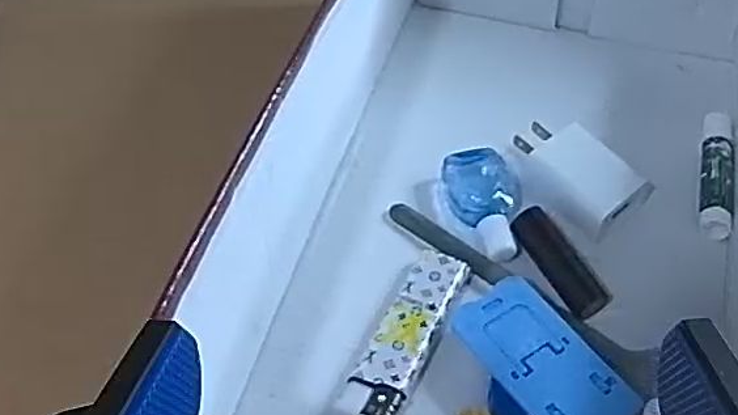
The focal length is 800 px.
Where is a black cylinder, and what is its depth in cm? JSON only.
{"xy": [560, 262], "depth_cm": 33.3}
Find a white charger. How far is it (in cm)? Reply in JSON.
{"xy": [584, 177], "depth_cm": 35.1}
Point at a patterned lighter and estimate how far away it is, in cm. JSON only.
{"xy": [407, 341], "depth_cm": 31.0}
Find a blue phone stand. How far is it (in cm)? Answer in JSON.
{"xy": [547, 380], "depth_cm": 28.7}
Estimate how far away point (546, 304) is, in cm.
31.3
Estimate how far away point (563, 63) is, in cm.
43.8
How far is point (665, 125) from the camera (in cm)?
40.5
